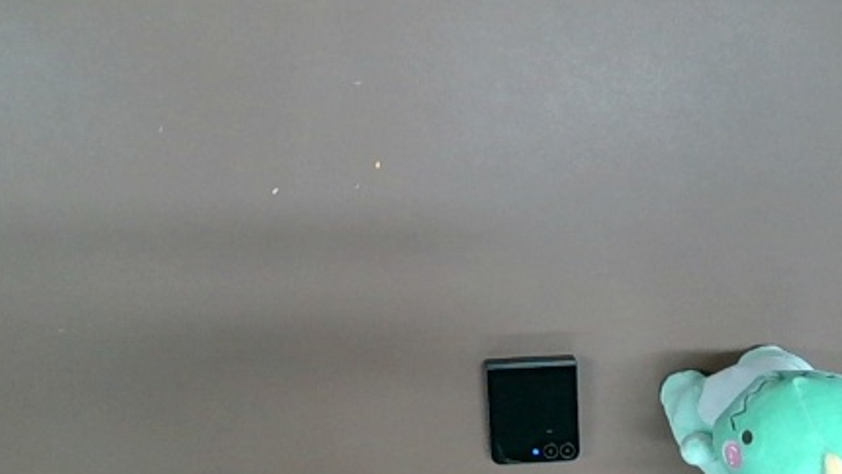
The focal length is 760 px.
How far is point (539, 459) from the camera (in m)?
0.60
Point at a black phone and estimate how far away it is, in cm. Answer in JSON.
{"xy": [533, 408], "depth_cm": 59.0}
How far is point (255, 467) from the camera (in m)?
0.61
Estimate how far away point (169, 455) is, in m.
0.61
